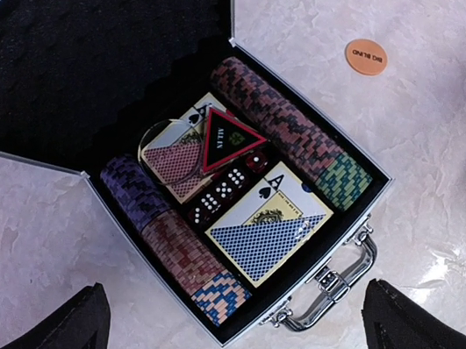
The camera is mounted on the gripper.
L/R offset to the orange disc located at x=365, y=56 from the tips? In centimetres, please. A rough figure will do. Right 15 centimetres
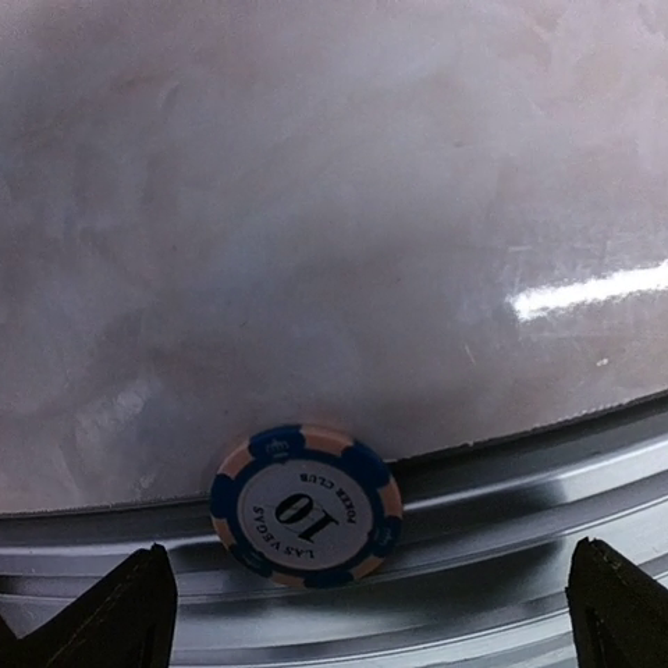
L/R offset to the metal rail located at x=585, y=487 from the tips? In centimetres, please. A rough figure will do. Right 5 centimetres
